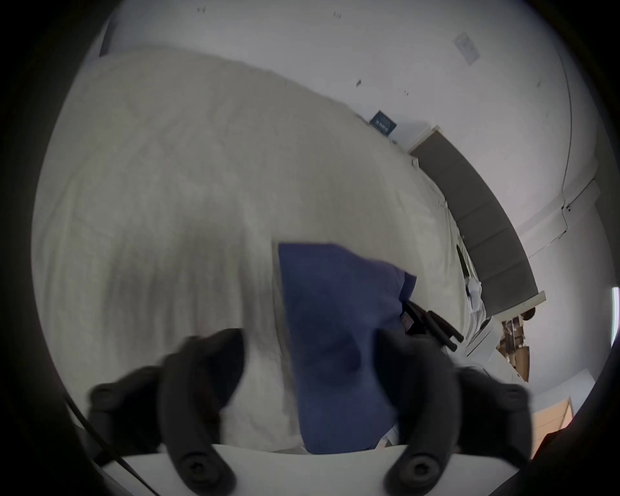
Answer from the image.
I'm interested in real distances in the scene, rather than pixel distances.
The segment joining pixel (343, 204) and pixel (434, 211) has a length of 0.58 m.
The segment joining pixel (289, 155) and pixel (180, 192) has a length of 0.18 m.
The segment joining pixel (161, 238) and pixel (164, 303) has a length of 0.05 m.
From the lens, pixel (434, 211) is about 0.63 m away.
The distance from the camera to pixel (440, 292) comes out to 0.37 m.
Looking through the camera, pixel (289, 155) is about 0.26 m away.
Looking at pixel (180, 192) and pixel (161, 238), what sits nearer the lens is pixel (161, 238).
